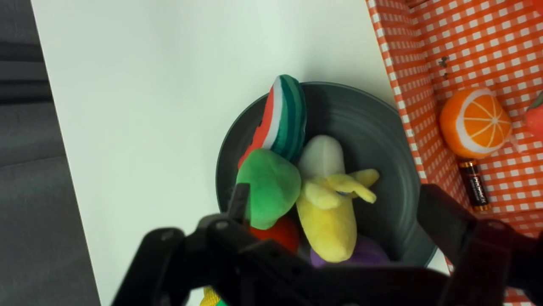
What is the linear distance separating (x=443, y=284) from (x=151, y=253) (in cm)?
8.7

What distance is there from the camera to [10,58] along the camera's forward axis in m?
0.942

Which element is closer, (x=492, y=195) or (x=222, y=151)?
(x=492, y=195)

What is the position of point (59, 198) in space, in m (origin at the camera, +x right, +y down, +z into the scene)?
(-0.780, 0.161, 1.134)

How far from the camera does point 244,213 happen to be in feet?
0.419

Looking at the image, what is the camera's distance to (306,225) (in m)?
0.302

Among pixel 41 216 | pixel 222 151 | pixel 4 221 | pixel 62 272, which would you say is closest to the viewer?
pixel 222 151

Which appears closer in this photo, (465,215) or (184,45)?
(465,215)

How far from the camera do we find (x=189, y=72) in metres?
0.414

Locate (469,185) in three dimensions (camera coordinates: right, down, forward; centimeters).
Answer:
(18.3, 2.8, 29.0)

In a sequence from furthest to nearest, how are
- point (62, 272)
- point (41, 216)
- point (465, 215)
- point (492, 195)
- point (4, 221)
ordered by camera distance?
point (62, 272) → point (41, 216) → point (4, 221) → point (492, 195) → point (465, 215)

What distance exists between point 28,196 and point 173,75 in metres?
0.954

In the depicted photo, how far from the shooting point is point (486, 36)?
0.270 meters

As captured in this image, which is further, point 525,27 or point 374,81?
point 374,81

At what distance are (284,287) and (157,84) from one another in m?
0.420

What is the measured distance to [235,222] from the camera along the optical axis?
11.9 cm

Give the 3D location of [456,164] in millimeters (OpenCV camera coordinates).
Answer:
(171, 9, 290)

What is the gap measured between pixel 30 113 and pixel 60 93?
0.640 meters

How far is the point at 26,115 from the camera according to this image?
100.0 centimetres

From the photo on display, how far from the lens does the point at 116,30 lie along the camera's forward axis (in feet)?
1.473

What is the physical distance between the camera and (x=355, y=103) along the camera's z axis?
315mm

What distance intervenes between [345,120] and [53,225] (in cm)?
121.5

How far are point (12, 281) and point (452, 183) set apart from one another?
4.358ft
